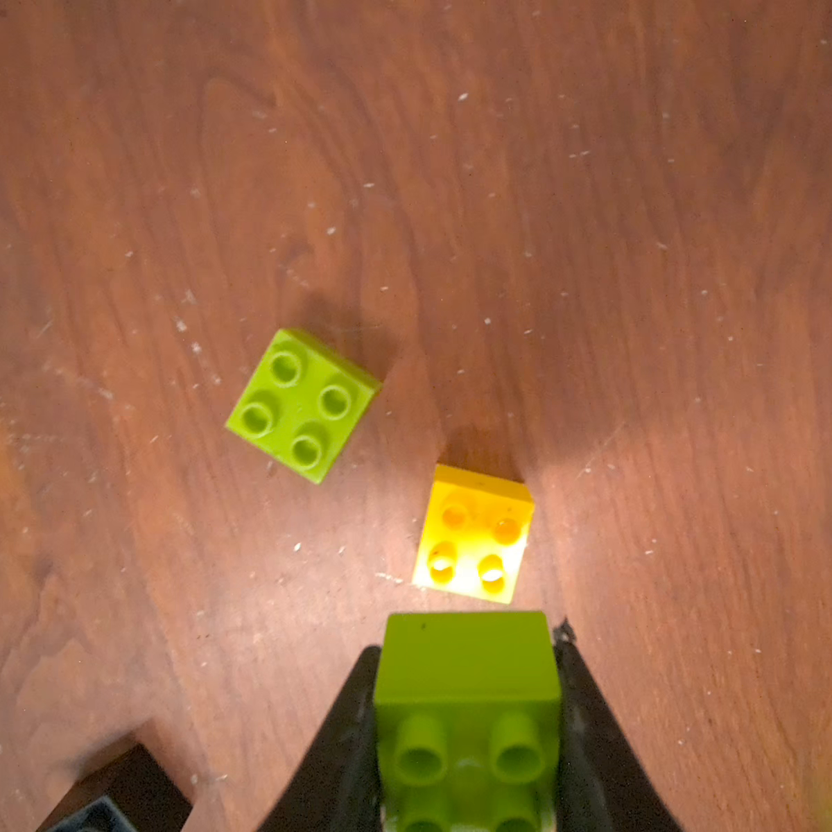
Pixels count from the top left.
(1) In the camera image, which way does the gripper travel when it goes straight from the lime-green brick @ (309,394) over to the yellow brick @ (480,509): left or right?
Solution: right
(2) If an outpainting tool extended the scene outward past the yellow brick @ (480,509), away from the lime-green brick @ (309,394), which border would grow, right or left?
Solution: right
